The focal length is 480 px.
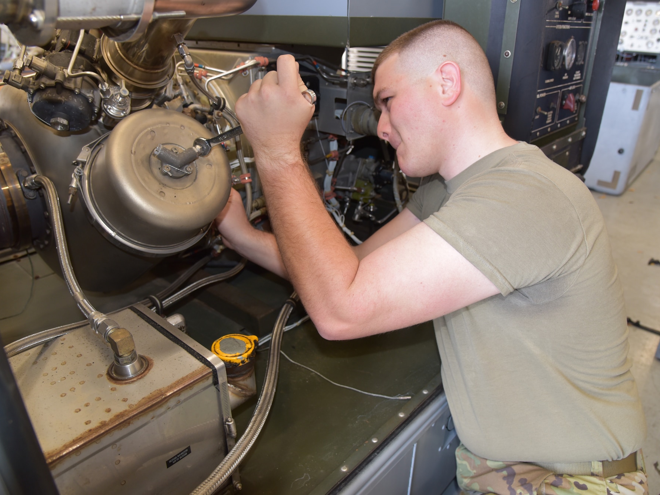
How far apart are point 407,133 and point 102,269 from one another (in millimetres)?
677

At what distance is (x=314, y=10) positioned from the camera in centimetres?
109

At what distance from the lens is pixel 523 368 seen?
91 centimetres

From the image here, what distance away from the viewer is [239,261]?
1.45 meters

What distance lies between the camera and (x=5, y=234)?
94cm

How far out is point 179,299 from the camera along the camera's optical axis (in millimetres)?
1192

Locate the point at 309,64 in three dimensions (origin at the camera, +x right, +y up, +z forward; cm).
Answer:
(-5, 49, 127)

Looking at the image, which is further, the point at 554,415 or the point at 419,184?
the point at 419,184

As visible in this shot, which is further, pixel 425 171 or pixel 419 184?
pixel 419 184

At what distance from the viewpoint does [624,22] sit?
4.92m

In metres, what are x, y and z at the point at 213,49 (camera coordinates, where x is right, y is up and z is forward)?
(-0.31, 0.53, 1.28)

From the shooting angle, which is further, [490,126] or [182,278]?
[182,278]

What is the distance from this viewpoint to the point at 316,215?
2.64 ft

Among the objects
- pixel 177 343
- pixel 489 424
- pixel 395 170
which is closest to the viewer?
pixel 177 343

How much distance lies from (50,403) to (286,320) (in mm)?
611

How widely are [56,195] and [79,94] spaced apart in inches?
7.3

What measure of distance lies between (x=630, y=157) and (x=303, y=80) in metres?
3.22

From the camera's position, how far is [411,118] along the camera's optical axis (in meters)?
0.92

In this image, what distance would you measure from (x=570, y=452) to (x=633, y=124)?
3246 mm

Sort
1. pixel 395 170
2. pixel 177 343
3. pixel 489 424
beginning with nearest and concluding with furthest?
pixel 177 343
pixel 489 424
pixel 395 170

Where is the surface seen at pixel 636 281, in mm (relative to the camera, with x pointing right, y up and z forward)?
(1643, -182, 2525)

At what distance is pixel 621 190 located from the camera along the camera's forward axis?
3668mm

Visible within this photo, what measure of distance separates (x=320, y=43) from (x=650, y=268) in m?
2.47
